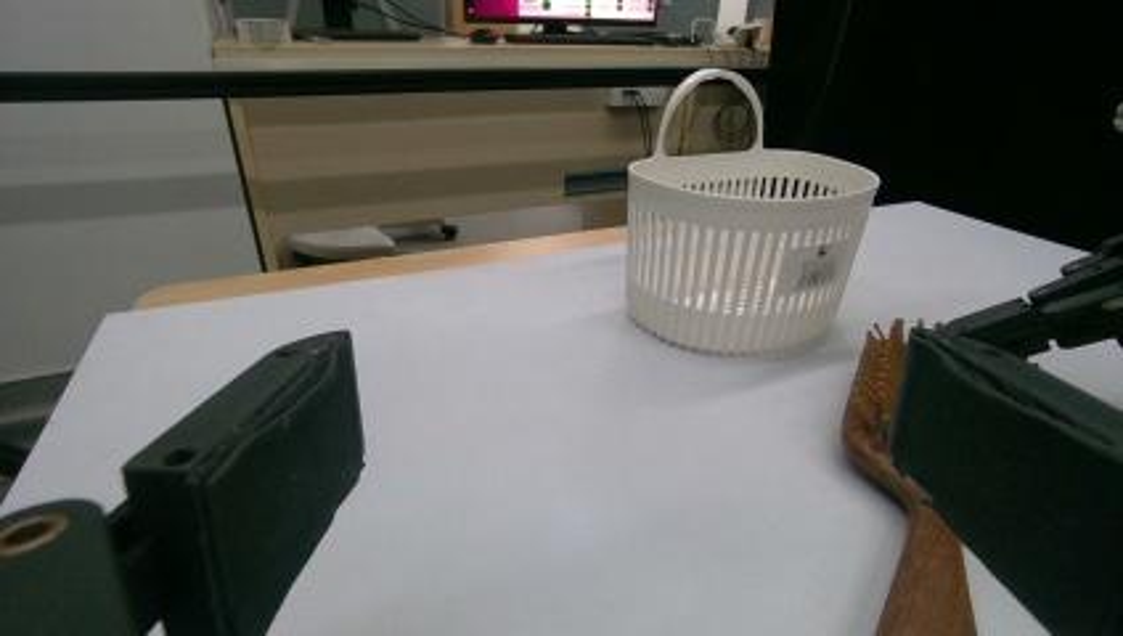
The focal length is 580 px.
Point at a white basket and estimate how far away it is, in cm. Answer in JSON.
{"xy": [745, 218], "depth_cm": 30.5}
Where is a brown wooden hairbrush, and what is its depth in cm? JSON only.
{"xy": [925, 608], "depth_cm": 18.2}
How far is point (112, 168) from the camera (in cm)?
113.7
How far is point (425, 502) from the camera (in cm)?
24.0
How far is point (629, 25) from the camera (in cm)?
176.6
